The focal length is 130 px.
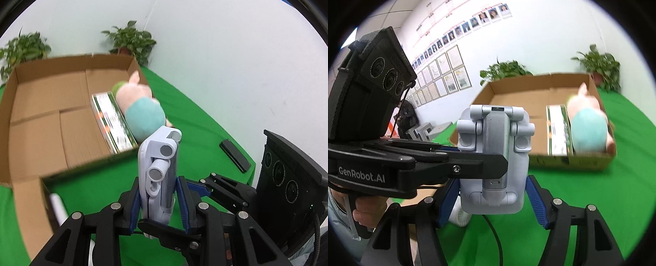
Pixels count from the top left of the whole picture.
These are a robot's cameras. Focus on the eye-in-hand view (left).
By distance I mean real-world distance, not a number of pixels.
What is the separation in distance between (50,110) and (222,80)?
29.70 inches

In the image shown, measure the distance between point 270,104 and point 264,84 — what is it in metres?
0.096

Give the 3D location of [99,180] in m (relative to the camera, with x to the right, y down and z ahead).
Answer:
(-0.145, 0.105, 0.264)

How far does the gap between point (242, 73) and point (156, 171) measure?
68.9 centimetres

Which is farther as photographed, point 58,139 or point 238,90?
point 238,90

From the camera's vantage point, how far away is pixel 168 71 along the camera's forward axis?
2.986 ft

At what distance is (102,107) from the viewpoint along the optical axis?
0.305m

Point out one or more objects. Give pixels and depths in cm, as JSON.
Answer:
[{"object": "plush pig", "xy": [143, 107], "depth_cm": 29.1}, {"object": "green cloth", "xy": [182, 107], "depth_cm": 68.7}, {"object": "white folding stand", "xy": [157, 168], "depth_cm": 8.4}, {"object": "green-printed carton", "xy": [112, 123], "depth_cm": 29.9}]

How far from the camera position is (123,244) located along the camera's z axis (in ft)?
0.600

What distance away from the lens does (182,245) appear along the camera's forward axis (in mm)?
75

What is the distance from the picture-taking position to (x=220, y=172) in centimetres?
43.0

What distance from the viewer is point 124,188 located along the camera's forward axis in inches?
10.73

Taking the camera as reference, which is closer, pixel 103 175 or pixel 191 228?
pixel 191 228

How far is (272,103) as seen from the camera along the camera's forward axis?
1.528 feet

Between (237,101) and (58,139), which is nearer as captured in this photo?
(58,139)

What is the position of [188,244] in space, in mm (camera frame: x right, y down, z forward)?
(21, 86, 77)

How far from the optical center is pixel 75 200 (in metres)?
0.207

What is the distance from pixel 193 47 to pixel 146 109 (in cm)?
68.2
